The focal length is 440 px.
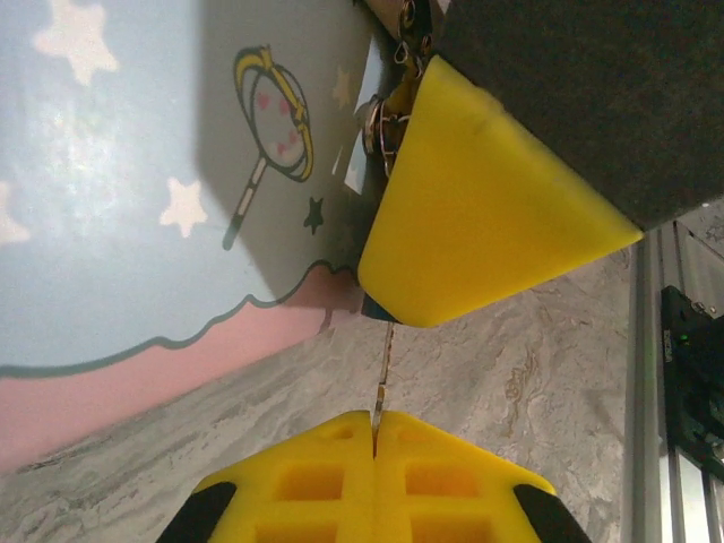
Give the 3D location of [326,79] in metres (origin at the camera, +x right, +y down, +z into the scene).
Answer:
(-0.005, -0.030, 0.069)

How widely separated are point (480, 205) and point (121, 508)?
15.8 cm

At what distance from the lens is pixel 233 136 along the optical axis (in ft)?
0.183

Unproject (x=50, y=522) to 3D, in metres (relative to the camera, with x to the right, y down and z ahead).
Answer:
(-0.096, 0.078, 0.137)

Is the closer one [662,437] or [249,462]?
[249,462]

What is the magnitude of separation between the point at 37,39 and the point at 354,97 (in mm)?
49

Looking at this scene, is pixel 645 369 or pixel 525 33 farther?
pixel 645 369

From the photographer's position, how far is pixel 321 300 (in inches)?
3.36

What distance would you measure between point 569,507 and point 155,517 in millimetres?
205

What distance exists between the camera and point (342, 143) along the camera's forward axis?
0.254 ft

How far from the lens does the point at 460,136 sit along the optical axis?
2.10 inches

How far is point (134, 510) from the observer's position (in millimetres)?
148

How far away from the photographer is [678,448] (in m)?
0.306

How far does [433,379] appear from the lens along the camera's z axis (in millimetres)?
244

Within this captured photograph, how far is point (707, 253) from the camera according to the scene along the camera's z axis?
57.4 centimetres

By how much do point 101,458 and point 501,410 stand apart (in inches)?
7.86

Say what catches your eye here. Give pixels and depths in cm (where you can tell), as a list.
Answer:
- key (385, 368)
- padlock (376, 308): 8.0 cm

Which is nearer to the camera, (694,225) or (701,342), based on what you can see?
(701,342)
